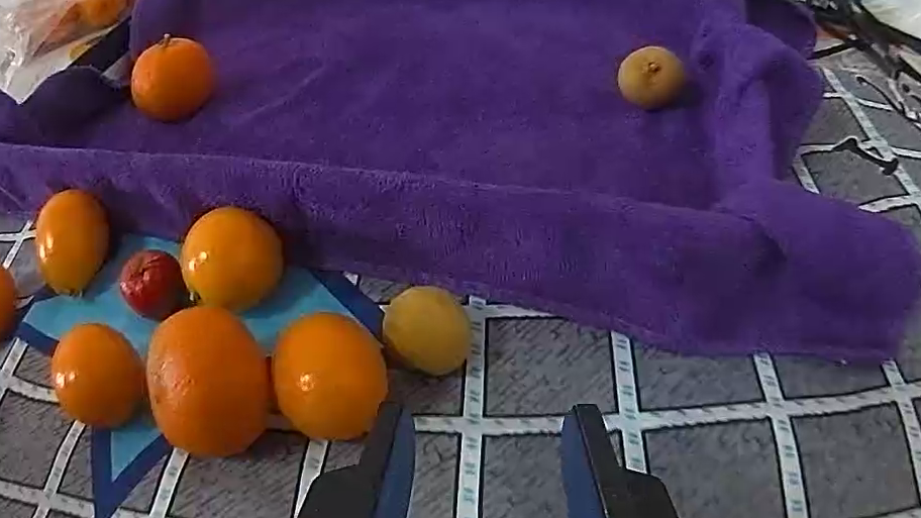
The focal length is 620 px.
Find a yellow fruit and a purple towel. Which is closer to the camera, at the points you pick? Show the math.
Yellow fruit: pixel (426, 329), depth ~ 16.7 cm
Purple towel: pixel (456, 140), depth ~ 24.2 cm
Comparison: 16.7 < 24.2
Answer: yellow fruit
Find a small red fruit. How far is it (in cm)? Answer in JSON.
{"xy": [149, 280], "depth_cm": 18.6}
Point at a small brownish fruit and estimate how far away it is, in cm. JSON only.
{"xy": [650, 75], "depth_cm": 23.5}
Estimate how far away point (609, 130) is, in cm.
24.1
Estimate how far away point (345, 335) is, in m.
0.158
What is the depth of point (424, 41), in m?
0.301
